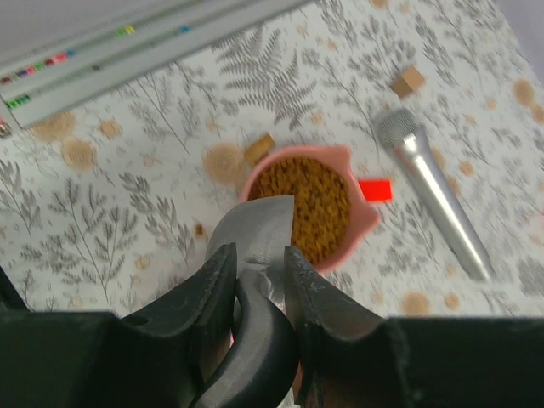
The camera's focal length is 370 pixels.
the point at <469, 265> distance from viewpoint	446mm
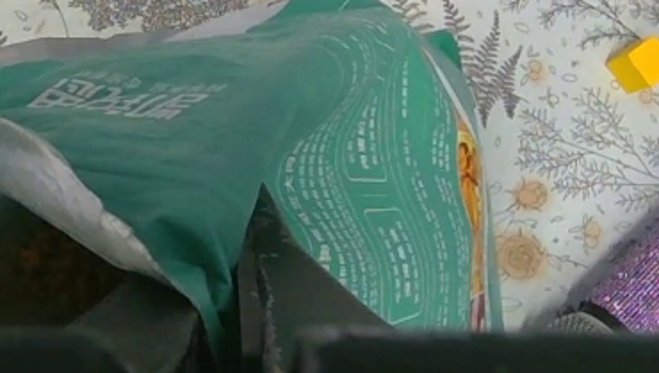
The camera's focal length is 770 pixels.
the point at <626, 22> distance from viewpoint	534mm
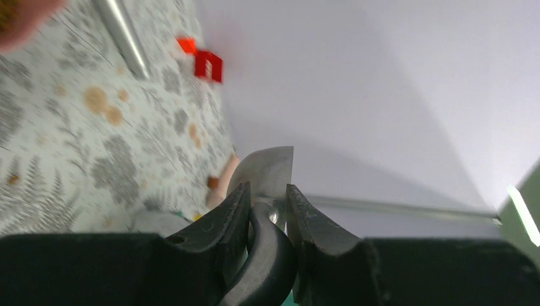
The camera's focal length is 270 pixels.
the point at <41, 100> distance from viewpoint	317mm
